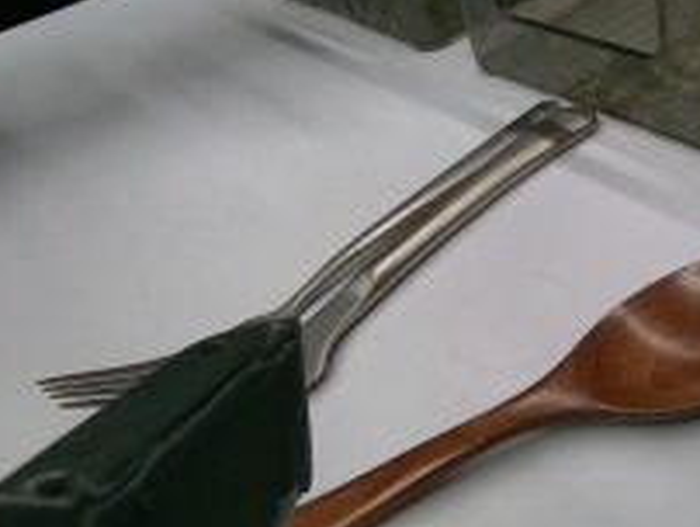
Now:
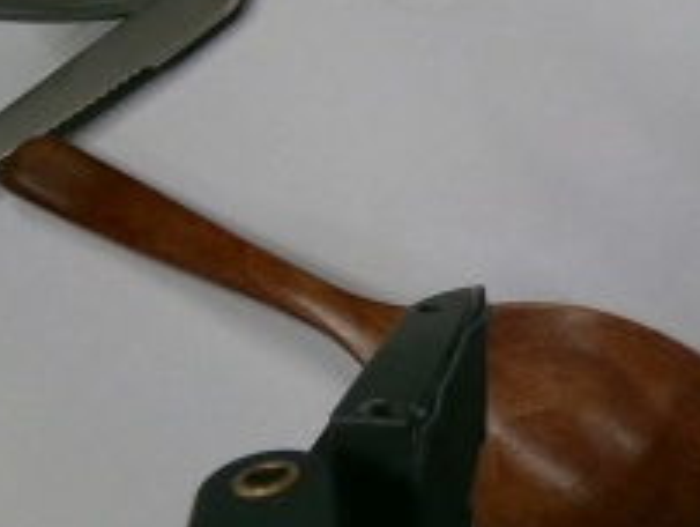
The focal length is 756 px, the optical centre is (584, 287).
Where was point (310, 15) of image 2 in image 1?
[389, 377]
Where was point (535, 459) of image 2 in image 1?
out of view
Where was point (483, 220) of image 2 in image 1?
out of view
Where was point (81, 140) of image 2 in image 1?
hidden
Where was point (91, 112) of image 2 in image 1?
hidden
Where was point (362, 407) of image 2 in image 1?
on the gripper
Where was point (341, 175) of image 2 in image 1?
out of view
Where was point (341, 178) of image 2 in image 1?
out of view
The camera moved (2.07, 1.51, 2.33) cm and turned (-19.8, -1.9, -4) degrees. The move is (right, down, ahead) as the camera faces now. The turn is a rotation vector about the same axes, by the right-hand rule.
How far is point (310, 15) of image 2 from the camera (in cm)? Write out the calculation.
In image 1: (389, 377)
Lens distortion: small
Corrected for the turn = (389, 377) rotated by (19.8, 1.9, 4) degrees = (415, 99)
Parallax in x = 415 - 310 = 105 px
Pixels from centre = 415 - 584 = -169 px
Depth = (focal length * move right - pixels from centre * move ahead) / parallax = (756 * 2.07 - (-169) * 2.33) / 105 = (1564.92 - (-393.77)) / 105 = 1958.69 / 105 = 18.7 cm
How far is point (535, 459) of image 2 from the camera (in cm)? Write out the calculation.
In image 1: out of view, so can't triangulate
Depth ≈ 9.5 cm
